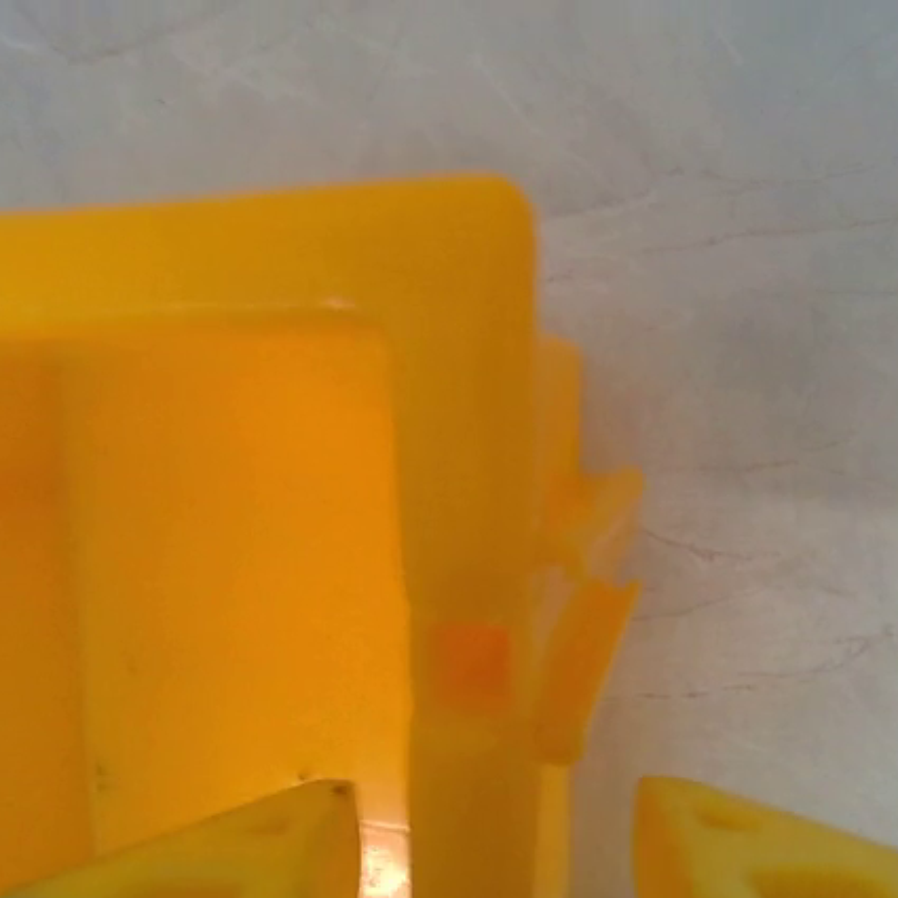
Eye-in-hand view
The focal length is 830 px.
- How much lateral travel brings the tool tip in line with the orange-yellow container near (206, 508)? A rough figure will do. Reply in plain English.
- It comes to 2 inches to the left.
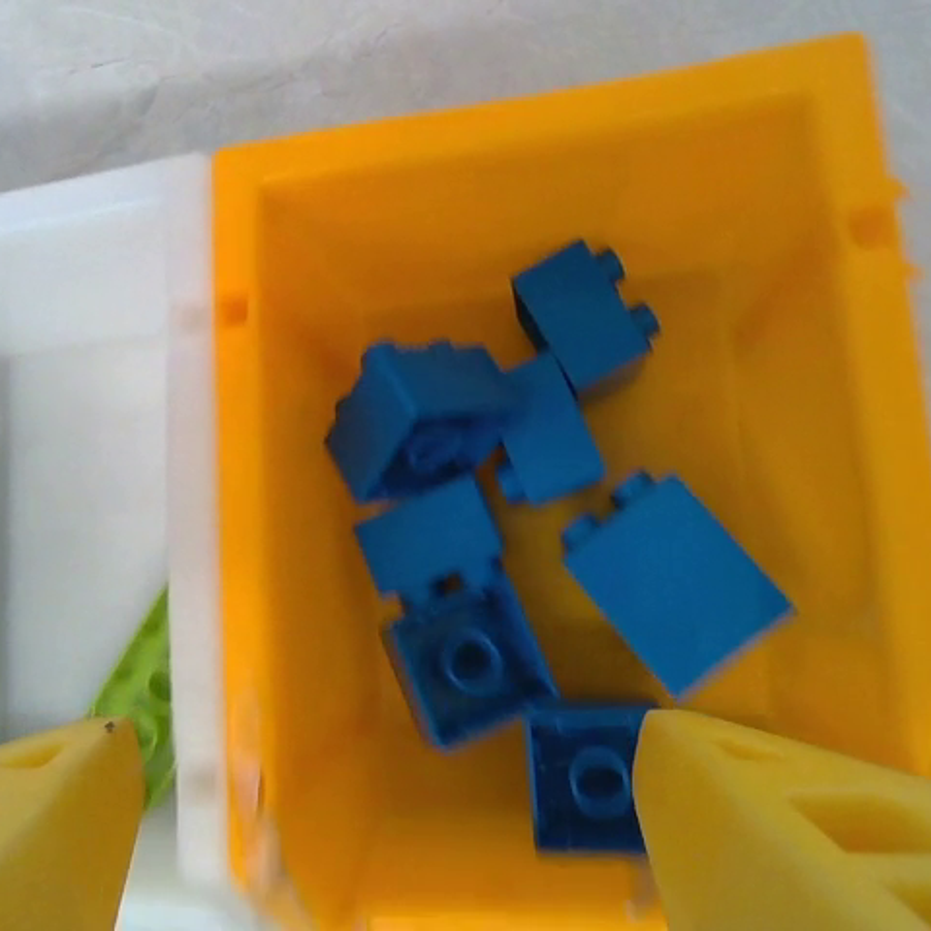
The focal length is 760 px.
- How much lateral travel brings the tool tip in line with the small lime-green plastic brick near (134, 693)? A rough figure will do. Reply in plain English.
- It comes to 3 inches to the left.
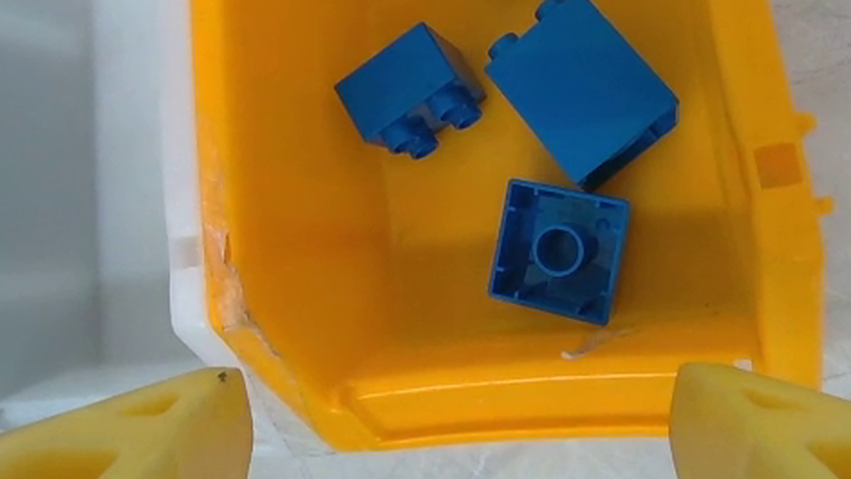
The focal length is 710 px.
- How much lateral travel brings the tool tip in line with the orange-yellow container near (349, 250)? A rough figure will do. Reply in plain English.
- It comes to 1 inch to the left.
